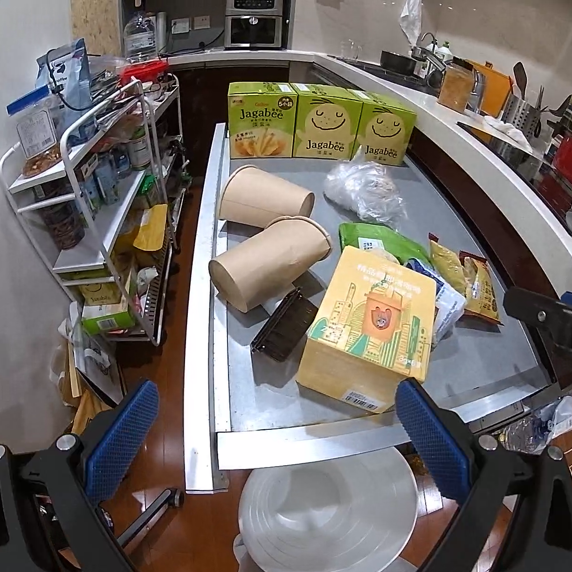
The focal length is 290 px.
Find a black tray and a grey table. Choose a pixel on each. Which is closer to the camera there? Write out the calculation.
Black tray: at (286, 324), depth ≈ 18.8 cm
Grey table: at (478, 359), depth ≈ 23.3 cm
Comparison: 18.8 < 23.3
Answer: black tray
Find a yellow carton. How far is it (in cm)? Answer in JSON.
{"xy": [367, 331], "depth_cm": 16.2}
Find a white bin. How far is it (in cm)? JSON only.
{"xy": [327, 513], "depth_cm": 51.0}
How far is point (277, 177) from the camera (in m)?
0.30
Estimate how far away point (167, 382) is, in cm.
92.9
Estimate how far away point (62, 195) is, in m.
0.41
